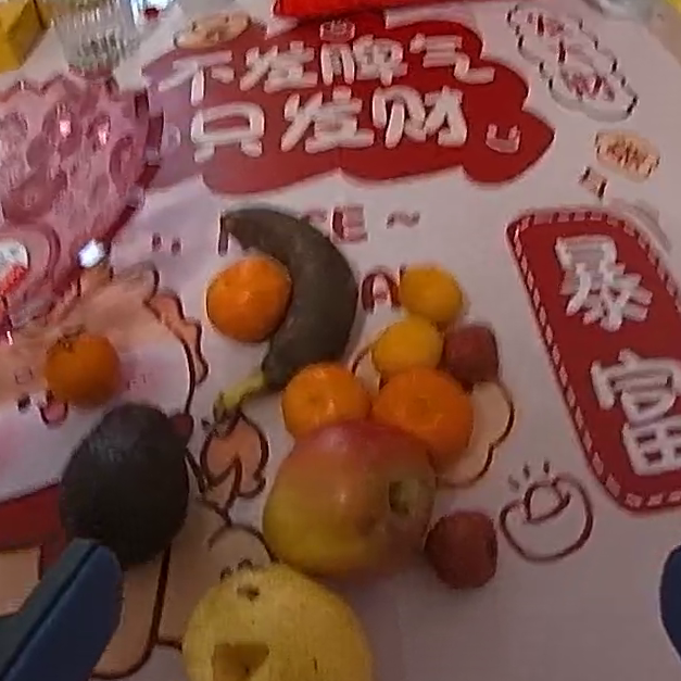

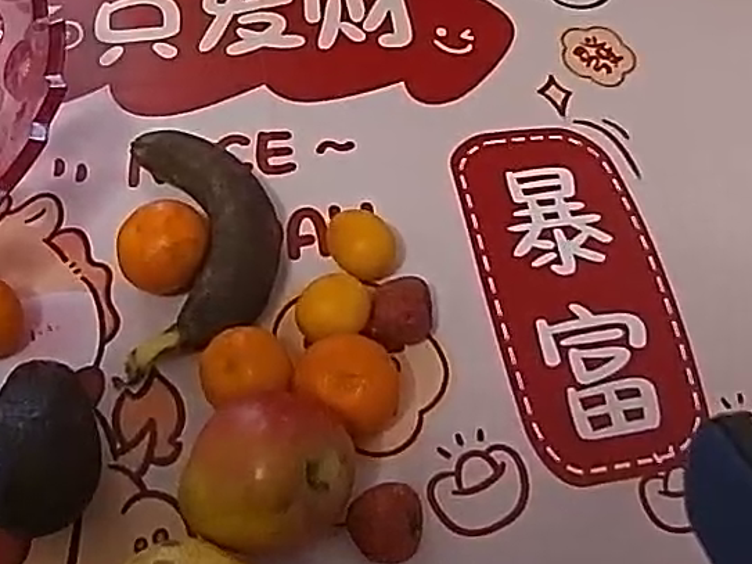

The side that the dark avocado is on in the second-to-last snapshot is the left.
